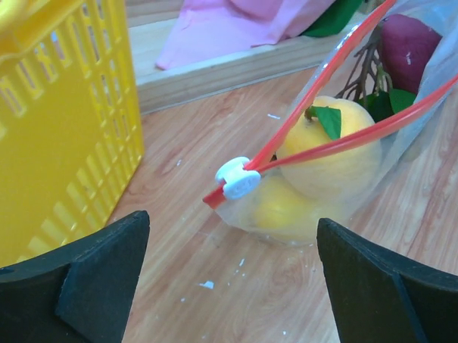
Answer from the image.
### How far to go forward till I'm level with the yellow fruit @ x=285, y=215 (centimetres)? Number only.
5.6

